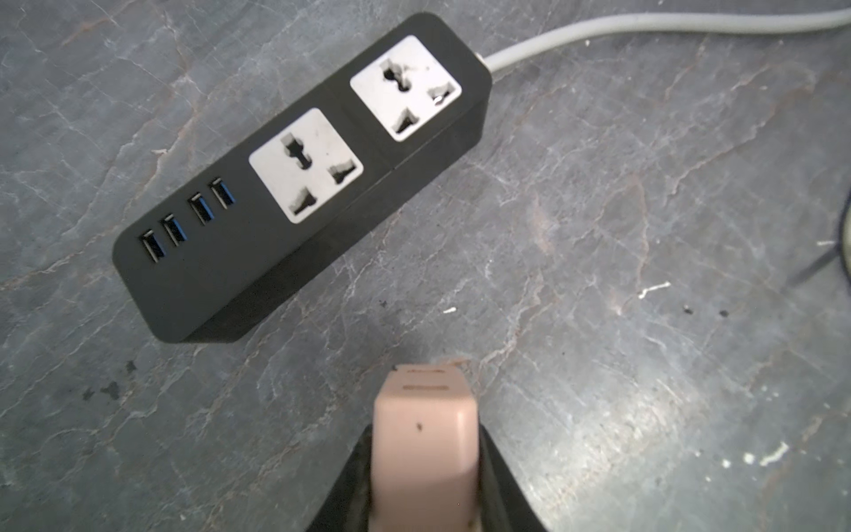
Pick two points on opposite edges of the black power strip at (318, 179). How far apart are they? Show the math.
True size ≈ 15.8 cm
Opposite edges: (141, 313), (479, 59)
Apparent size = √((479 - 141)² + (313 - 59)²) = 423 px
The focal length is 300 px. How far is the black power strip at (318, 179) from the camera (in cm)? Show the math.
Depth = focal length · true size / apparent size = 300 · 15.8 / 423 = 11.2 cm
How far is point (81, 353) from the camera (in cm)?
13.6
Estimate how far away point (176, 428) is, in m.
0.13
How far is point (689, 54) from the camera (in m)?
0.15
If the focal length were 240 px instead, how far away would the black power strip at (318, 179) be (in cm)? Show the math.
Depth = focal length · true size / apparent size = 240 · 15.8 / 423 = 9.0 cm
